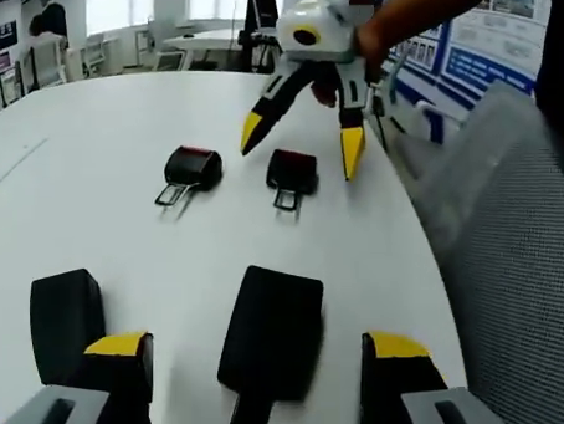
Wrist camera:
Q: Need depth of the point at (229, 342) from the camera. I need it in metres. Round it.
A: ~0.12 metres
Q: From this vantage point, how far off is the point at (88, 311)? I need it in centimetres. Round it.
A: ~12 centimetres
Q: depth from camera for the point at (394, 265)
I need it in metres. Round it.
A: ~0.21 metres
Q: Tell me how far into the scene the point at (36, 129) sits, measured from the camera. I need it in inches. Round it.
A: ~13 inches
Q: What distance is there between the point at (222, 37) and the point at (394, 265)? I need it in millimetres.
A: ~1916 millimetres
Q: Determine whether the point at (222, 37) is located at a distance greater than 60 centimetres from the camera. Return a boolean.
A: true
